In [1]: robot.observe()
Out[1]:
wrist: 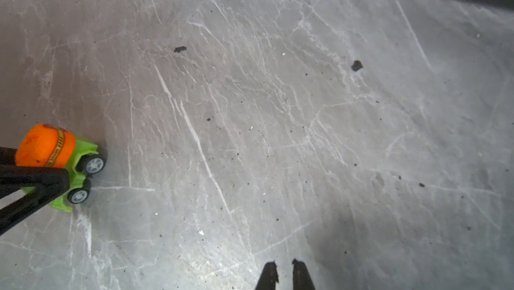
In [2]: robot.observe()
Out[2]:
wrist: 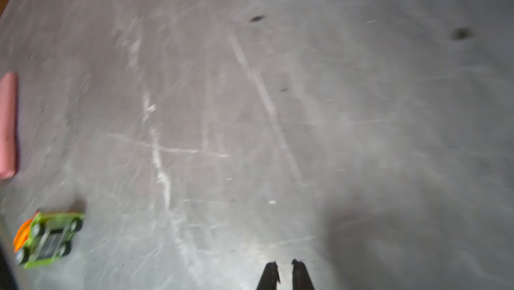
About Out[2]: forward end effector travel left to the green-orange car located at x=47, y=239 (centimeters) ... 7.2
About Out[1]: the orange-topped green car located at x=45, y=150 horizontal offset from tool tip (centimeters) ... 14.6 to the left
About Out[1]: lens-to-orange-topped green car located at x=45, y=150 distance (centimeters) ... 13.7
